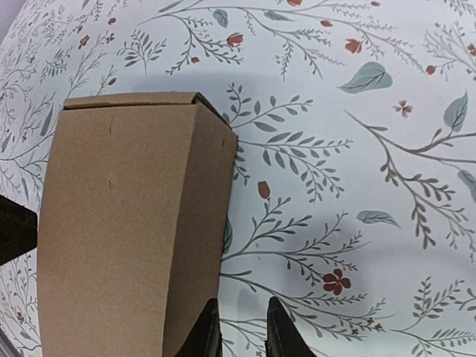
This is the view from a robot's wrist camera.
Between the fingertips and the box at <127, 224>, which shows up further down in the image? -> the fingertips
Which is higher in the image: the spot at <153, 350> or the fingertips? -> the fingertips
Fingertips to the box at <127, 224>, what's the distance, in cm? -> 5.7cm
